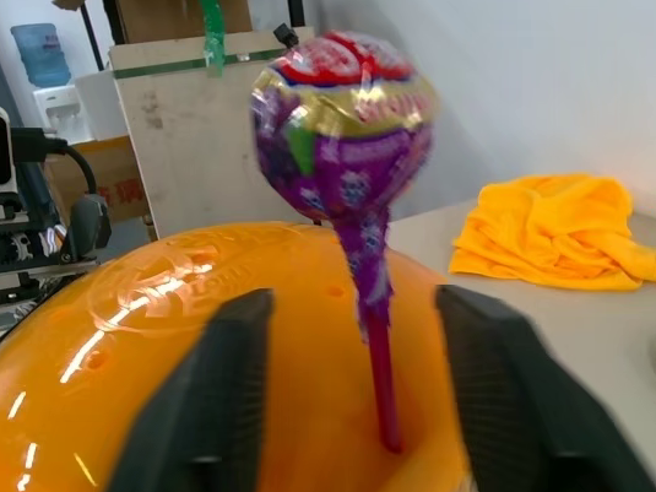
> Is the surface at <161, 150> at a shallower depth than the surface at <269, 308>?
No.
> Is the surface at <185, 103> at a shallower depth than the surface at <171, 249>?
No.
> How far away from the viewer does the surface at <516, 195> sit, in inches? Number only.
22.5
